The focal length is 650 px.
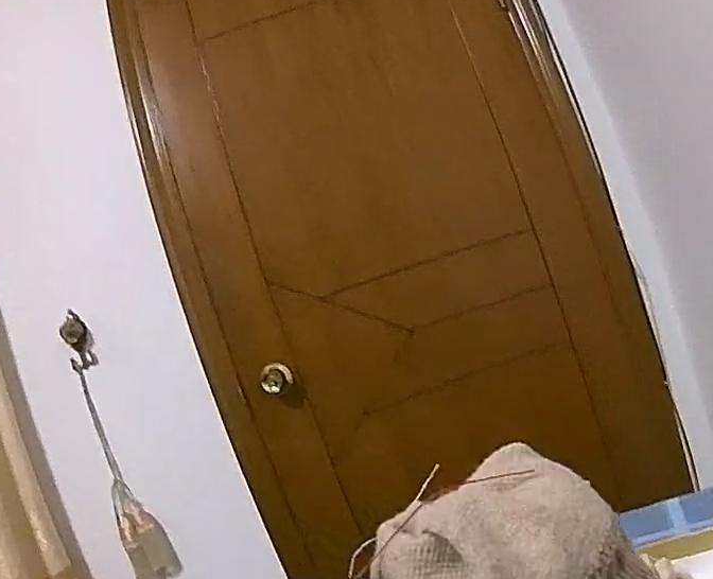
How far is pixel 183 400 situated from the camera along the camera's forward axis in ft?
4.260

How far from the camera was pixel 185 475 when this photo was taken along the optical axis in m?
1.283

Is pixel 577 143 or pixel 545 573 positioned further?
pixel 577 143

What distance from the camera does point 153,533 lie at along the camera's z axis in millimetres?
1253

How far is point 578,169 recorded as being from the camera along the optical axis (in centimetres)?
134.1

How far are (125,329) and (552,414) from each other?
91.1 cm

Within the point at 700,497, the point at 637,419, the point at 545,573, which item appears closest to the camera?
the point at 545,573

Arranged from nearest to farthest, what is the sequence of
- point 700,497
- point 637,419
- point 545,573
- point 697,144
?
point 545,573, point 700,497, point 697,144, point 637,419

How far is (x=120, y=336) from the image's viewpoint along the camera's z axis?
4.312ft

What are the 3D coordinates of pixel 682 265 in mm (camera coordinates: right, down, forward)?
(652, -74, 1214)

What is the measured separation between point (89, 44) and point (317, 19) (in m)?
0.537

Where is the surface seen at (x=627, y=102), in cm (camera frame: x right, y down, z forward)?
(53.0, -41.4, 123.6)

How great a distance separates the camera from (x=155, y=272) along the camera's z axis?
132.7 cm

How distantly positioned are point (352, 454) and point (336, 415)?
0.280 feet

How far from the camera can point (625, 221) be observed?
1.327 metres

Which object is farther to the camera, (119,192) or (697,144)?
(119,192)

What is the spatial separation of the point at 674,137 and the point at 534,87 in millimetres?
360

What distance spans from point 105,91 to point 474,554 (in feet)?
4.918

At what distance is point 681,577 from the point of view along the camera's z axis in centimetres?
31.2

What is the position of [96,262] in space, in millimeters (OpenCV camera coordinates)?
(-561, -84, 1332)

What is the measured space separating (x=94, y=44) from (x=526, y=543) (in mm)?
1586

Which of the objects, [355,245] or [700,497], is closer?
[700,497]

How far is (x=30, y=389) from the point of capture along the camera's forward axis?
130.4 centimetres
